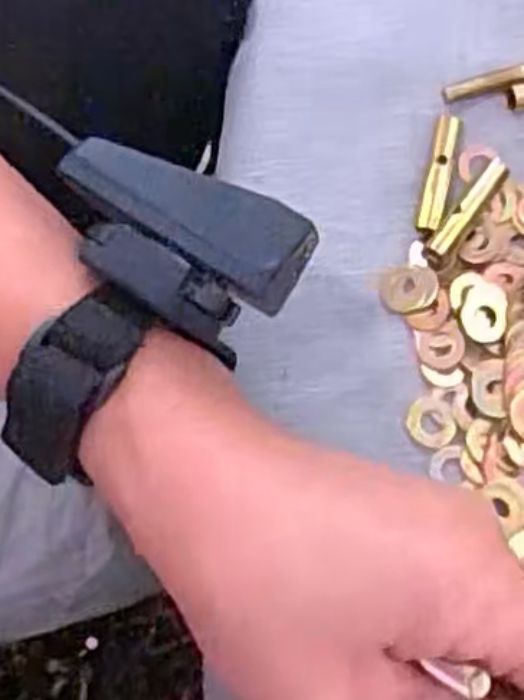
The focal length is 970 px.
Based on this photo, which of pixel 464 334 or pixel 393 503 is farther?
pixel 464 334

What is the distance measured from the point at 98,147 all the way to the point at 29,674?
431 mm

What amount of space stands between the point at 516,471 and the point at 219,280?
0.123m

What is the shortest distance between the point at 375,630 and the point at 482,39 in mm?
221

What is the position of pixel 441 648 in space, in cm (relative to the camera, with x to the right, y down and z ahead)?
(4.4, 7.0, 24.7)

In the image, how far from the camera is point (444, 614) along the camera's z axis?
0.241m

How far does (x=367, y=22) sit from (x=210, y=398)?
6.60 inches

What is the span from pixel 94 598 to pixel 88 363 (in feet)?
0.895

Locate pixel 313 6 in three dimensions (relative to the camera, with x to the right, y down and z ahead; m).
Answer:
(0.019, -0.132, 0.360)

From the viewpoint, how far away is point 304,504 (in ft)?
0.846

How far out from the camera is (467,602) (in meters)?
0.240

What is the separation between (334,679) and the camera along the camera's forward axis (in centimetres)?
24.8

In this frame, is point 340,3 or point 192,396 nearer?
point 192,396

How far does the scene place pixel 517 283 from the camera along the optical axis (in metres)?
0.334

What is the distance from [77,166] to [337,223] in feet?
0.348

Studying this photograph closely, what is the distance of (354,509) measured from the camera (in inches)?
10.10

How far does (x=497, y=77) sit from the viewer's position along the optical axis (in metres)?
0.341

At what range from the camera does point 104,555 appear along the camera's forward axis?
46.1 cm

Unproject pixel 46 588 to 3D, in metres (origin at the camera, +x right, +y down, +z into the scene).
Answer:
(-0.090, 0.099, 0.460)

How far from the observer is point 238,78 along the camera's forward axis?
1.188ft
